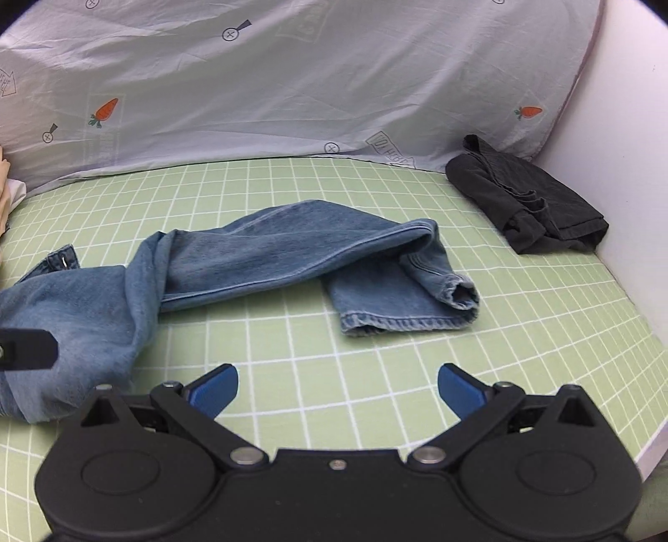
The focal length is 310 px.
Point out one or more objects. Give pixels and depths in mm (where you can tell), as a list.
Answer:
- folded black garment (530, 204): 426 mm
- green checked sheet (317, 346): 274 mm
- white wall (626, 166)

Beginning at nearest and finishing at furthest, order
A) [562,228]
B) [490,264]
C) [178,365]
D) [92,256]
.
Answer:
[178,365] < [92,256] < [490,264] < [562,228]

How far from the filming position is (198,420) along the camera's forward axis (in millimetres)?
67

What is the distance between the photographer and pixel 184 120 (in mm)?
448

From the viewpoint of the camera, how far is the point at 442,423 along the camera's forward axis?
236mm

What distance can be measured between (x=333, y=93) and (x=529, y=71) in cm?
39.4

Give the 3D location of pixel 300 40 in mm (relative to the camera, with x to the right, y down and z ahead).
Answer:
(-67, -419, 392)

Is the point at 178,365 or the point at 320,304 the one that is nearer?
the point at 178,365

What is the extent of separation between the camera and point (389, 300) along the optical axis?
310mm

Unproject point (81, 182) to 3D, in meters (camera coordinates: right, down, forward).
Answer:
(-0.494, -0.208, 0.416)

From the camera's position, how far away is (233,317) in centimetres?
28.2

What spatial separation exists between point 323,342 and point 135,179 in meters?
0.442

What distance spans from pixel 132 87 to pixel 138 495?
23.36 inches

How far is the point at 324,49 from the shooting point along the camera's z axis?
0.412 m

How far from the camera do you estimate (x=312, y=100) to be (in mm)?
481

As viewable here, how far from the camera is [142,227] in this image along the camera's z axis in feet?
1.148

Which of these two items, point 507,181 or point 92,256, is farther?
point 507,181

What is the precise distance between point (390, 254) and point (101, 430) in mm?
328
